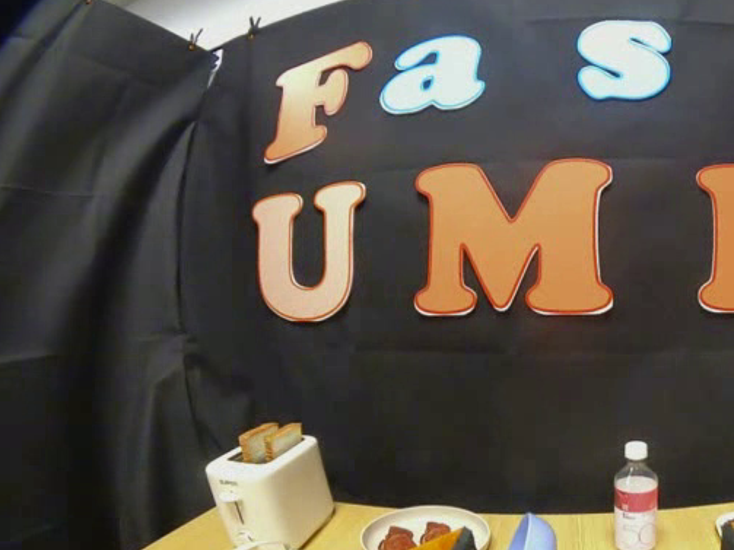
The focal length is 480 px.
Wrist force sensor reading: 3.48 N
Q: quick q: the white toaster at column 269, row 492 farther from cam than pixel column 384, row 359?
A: no
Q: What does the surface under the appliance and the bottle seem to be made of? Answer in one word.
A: Wood
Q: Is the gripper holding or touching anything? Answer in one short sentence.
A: No gripper can be seen in this view, so nothing is visibly being held or touched.
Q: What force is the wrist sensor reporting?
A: It reads 3.48 N.
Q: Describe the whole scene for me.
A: A light wooden table stands in front of black fabric decorated with large orange and pale blue letters. On the table are a white toaster with two slices of bread sticking out, a white plate with some dark reddish items on it, and a clear bottle with a white cap and a pinkish-red label. A blue object and parts of other items are cut off by the bottom and right edges.
